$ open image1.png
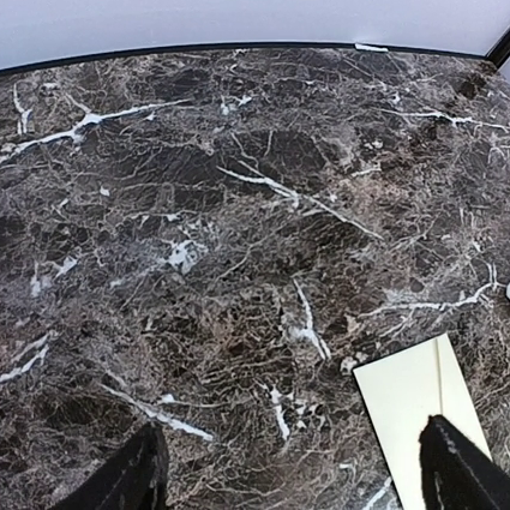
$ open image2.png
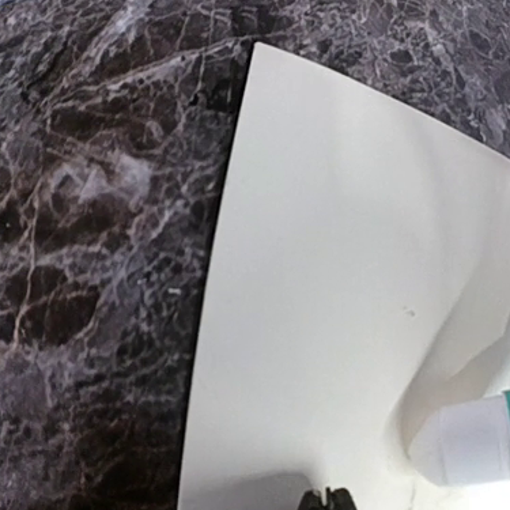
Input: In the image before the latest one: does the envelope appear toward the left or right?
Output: right
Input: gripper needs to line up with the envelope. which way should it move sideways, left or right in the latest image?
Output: right
